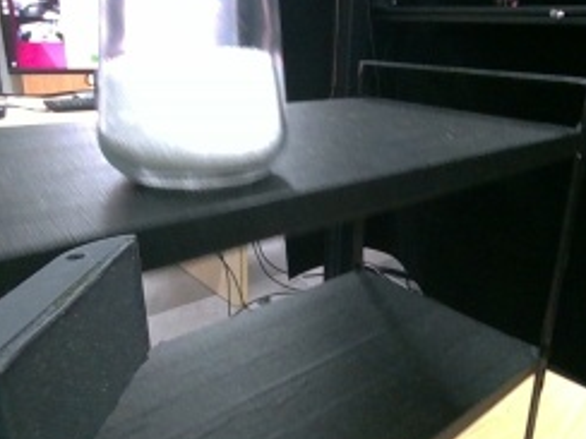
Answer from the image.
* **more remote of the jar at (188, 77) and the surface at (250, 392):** the surface at (250, 392)
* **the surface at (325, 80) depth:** 1517 mm
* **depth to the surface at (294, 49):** 1437 mm
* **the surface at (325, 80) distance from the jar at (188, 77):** 1356 mm
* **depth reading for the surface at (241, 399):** 305 mm
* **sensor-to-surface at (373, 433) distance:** 279 mm
